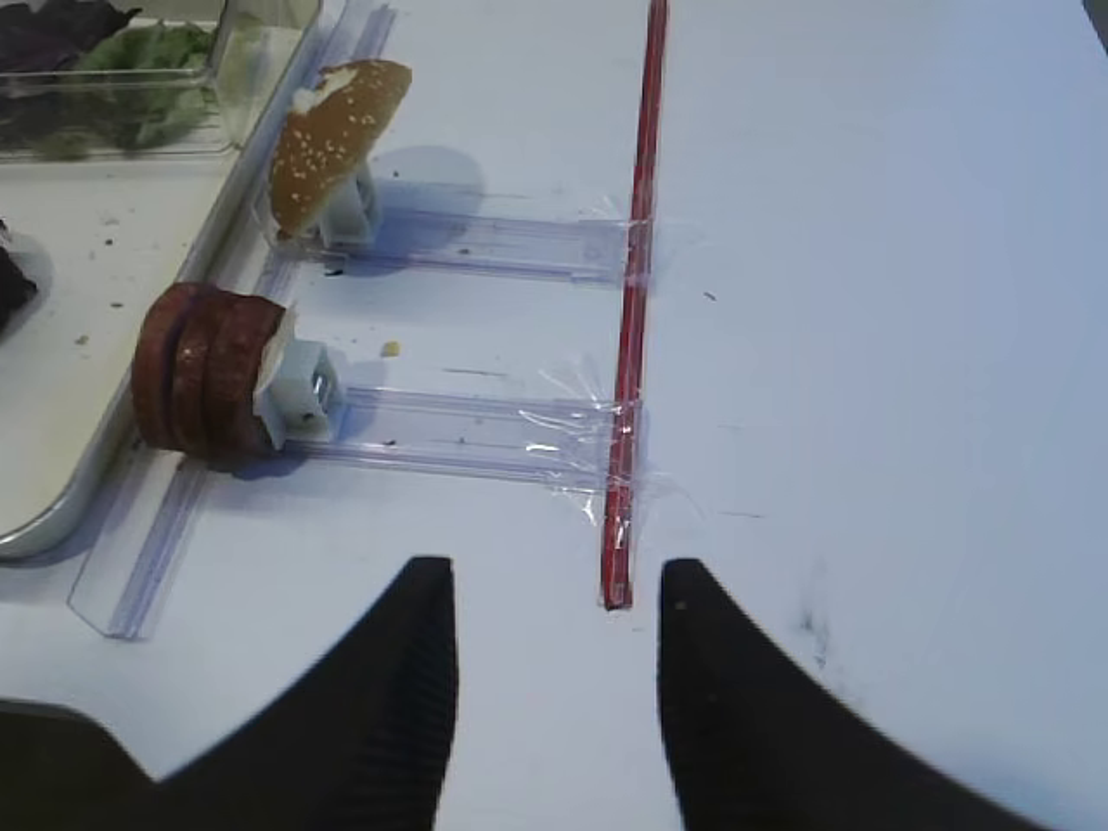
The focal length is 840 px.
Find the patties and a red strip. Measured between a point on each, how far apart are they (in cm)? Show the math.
Patties: at (205, 373), depth ≈ 29.3 cm
Red strip: at (632, 314), depth ≈ 38.1 cm
Offset in the image plane ≈ 15.8 cm
Depth offset = 38.1 − 29.3 = 8.8 cm
Distance = √(offset in the image plane² + depth offset²) = √(15.8² + 8.8²) = 18.1 cm
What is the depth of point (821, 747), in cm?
7.3
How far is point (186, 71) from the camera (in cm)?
41.6
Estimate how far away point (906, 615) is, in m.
0.30
